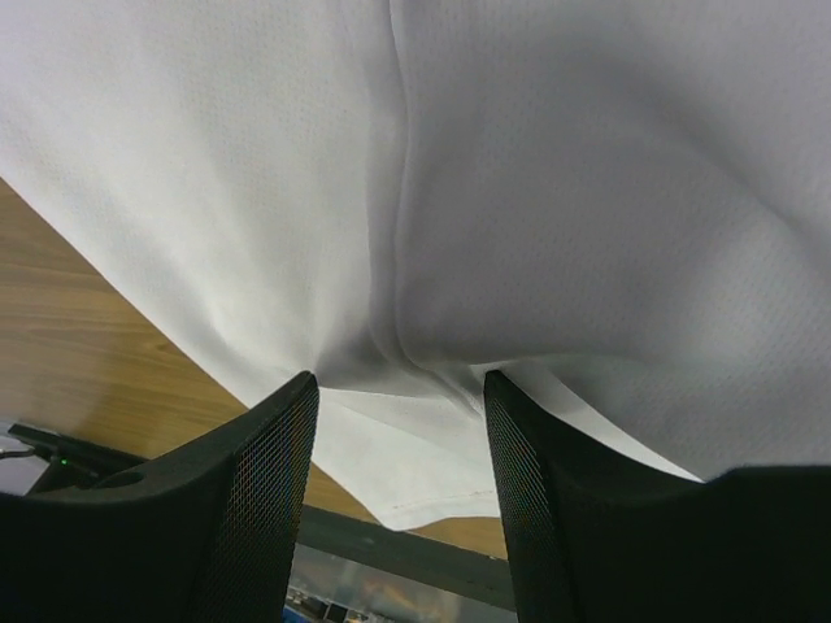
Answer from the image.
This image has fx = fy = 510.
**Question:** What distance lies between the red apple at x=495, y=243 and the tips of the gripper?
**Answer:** No red apple in view, so I can't say.

